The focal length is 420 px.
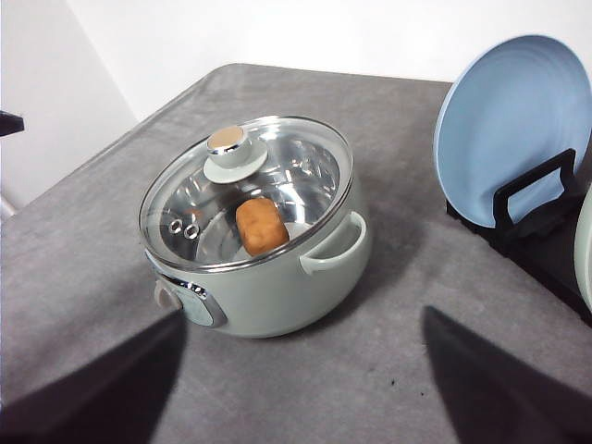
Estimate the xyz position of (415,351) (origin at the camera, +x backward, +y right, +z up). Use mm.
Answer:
(-412, 109, -129)

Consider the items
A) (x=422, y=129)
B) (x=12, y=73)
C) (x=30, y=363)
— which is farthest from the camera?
(x=12, y=73)

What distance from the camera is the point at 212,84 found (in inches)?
39.30

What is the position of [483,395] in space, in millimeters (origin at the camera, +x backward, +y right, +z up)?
(-98, 42, -41)

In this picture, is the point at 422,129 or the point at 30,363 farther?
the point at 422,129

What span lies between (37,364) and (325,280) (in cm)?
39.3

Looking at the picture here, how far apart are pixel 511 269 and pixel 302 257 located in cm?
23.7

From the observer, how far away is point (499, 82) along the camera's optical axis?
440mm

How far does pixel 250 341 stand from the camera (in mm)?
469

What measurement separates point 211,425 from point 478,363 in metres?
0.379

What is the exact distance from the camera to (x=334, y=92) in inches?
32.36

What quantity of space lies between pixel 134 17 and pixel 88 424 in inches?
52.25

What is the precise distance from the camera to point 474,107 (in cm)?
43.8

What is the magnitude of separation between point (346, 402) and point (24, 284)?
1.758 feet

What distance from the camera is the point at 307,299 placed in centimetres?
40.5

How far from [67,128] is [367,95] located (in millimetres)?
1100

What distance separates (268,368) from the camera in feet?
1.441

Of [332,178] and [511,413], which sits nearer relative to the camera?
[511,413]

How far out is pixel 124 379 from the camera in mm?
95

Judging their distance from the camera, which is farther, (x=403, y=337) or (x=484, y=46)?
(x=484, y=46)

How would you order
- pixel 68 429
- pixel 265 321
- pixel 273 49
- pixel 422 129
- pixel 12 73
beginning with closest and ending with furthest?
pixel 68 429, pixel 265 321, pixel 422 129, pixel 273 49, pixel 12 73

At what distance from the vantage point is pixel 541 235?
45.8 cm

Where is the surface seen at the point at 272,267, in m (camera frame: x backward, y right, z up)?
(-0.369, -0.028, -0.042)
